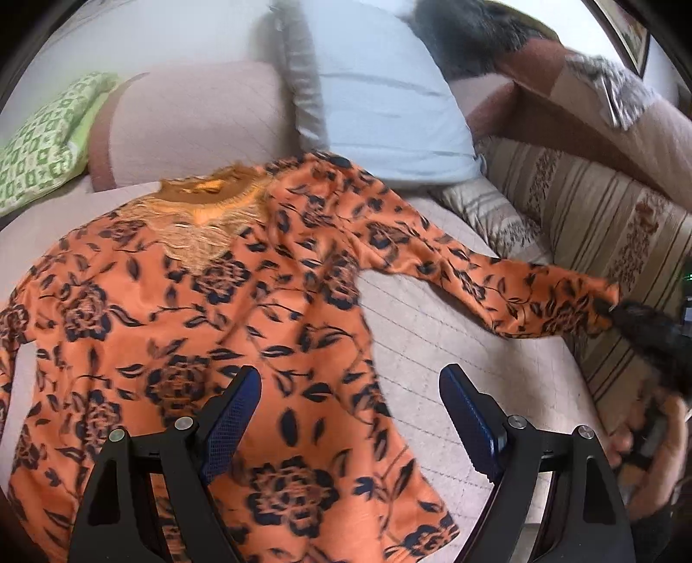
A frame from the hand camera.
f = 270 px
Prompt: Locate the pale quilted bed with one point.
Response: x=432, y=346

